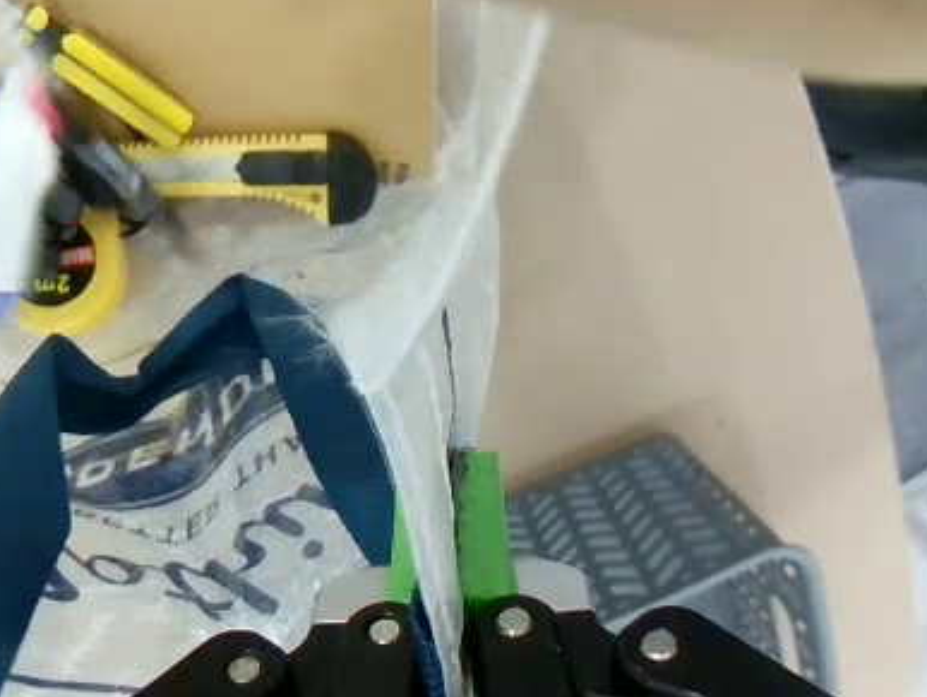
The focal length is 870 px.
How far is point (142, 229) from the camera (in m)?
0.38
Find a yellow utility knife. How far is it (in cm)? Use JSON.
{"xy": [320, 176], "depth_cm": 33.3}
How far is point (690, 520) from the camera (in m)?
0.35
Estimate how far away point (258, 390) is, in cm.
24.3
